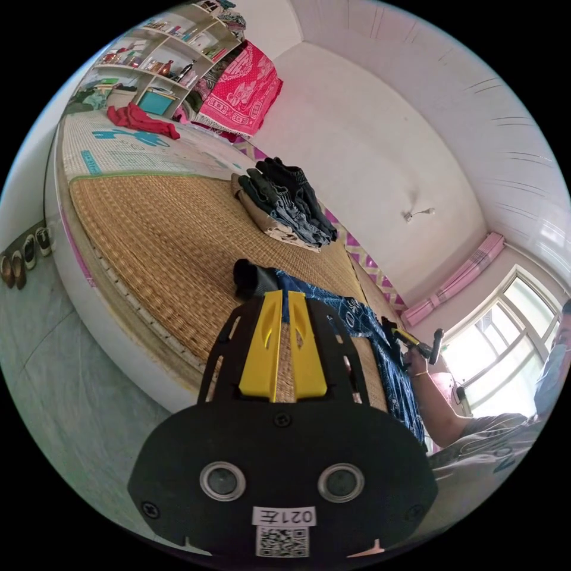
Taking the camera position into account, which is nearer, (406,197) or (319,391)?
(319,391)

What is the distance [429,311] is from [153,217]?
401.5cm

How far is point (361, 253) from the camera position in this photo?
293.0 cm

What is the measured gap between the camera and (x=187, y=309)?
242 mm

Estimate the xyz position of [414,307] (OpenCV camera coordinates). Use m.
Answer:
(2.648, 0.341, 2.860)

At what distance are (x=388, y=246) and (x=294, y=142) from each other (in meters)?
2.48

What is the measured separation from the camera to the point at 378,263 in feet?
9.64

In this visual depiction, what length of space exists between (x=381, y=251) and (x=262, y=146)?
2.88m

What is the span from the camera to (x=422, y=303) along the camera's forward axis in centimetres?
274.2

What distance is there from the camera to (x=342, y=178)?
2303mm

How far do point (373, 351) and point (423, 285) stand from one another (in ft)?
10.70

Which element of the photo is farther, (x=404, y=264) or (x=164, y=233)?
(x=404, y=264)

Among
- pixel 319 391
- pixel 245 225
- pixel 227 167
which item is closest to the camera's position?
pixel 319 391

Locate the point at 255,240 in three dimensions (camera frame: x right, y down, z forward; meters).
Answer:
(-0.116, -0.184, 0.591)

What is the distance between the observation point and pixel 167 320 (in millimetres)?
205

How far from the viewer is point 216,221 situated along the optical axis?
1.595 ft

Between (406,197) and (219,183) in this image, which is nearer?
(219,183)

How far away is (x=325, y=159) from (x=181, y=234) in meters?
2.87

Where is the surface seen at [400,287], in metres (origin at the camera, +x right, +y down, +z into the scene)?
(2.383, -0.065, 3.038)

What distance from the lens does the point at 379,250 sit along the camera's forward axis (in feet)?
9.21

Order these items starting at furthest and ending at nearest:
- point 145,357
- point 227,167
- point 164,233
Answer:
1. point 227,167
2. point 164,233
3. point 145,357

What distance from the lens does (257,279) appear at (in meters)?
0.33

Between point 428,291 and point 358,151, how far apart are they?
3097mm
